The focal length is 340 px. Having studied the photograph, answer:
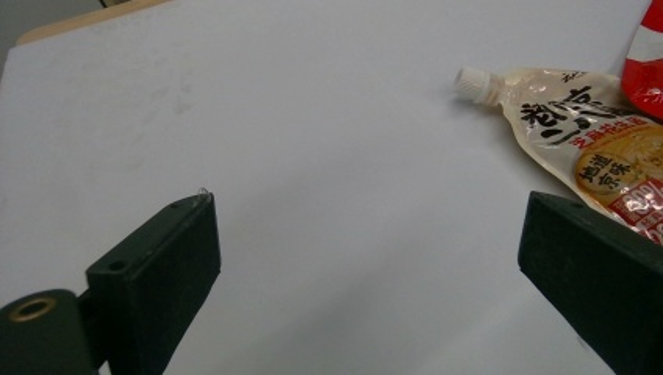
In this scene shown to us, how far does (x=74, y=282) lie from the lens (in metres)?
0.166

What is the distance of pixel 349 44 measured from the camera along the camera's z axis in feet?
0.901

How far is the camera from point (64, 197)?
199mm

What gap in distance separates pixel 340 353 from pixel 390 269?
1.70 inches

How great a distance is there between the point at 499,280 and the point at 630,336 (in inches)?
3.55

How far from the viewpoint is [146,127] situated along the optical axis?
9.15 inches

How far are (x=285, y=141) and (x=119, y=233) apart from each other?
4.16 inches

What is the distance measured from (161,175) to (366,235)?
0.129 meters

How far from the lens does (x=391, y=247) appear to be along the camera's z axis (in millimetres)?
165

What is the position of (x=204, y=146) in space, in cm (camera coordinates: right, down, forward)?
(-8.2, -2.7, 21.7)

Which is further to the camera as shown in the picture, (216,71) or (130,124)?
(216,71)

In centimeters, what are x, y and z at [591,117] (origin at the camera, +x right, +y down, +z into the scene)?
(14.7, -4.0, 19.1)

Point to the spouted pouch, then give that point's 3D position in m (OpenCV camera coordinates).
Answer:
[587,147], at (0.132, -0.021, 0.173)

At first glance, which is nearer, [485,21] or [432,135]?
[432,135]

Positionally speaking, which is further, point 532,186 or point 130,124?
point 130,124

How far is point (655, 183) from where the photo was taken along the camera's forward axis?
152mm

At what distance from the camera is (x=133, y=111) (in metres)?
0.243

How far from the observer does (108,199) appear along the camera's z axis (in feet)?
0.644
